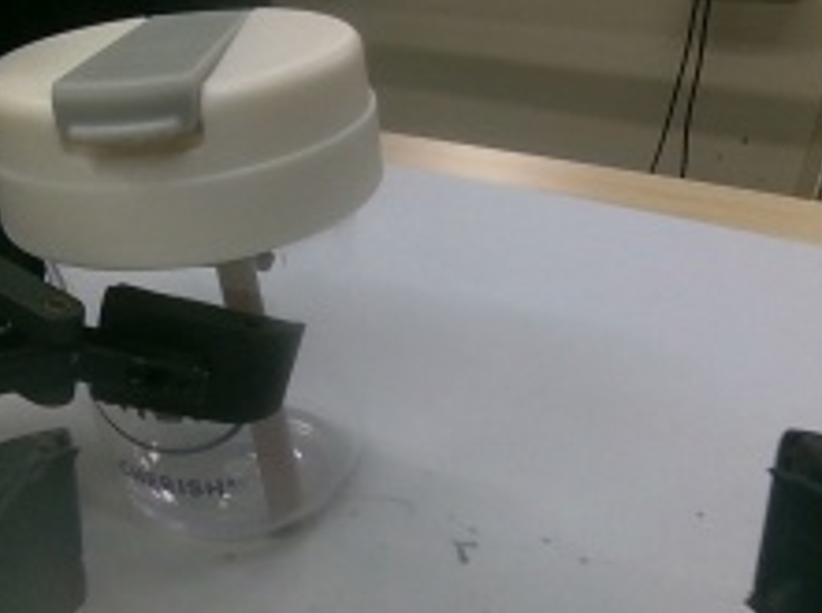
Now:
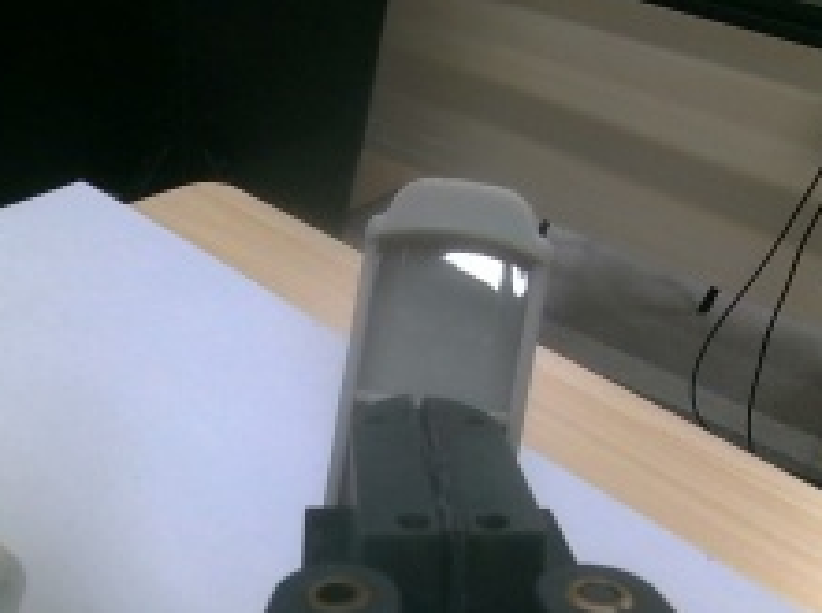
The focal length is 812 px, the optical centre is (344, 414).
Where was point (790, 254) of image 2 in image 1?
[679, 138]
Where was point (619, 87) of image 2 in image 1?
[497, 23]
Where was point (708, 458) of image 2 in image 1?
[553, 170]
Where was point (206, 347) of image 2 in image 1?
hidden
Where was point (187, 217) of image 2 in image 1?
hidden
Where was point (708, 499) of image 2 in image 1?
[554, 189]
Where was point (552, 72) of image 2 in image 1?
[435, 24]
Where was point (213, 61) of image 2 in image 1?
hidden
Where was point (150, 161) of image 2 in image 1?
hidden
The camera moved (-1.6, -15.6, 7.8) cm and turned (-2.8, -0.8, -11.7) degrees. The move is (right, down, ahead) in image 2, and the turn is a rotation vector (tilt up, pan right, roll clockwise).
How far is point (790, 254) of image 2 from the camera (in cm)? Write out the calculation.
Match in image 1: (679, 138)
Lens distortion: small
Corrected for the turn = (679, 138) rotated by (2.8, 0.8, 11.7) degrees = (752, 168)
Shift in y = 168 - 254 = -86 px
Pixels from centre = 168 - 414 = -246 px
Depth = (focal length * move down - pixels from centre * move ahead) / shift = (812 * (-15.6) - (-246) * 7.8) / (-86) = (-12667.2 - (-1918.8)) / (-86) = -10748.4 / (-86) = 125.0 cm
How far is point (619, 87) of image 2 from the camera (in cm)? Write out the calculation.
Match in image 1: (497, 23)
Lens distortion: small
Corrected for the turn = (497, 23) rotated by (2.8, 0.8, 11.7) degrees = (595, 14)
Shift in y = 14 - 87 = -73 px
Pixels from centre = 14 - 414 = -400 px
Depth = (focal length * move down - pixels from centre * move ahead) / shift = (812 * (-15.6) - (-400) * 7.8) / (-73) = (-12667.2 - (-3120)) / (-73) = -9547.2 / (-73) = 130.8 cm
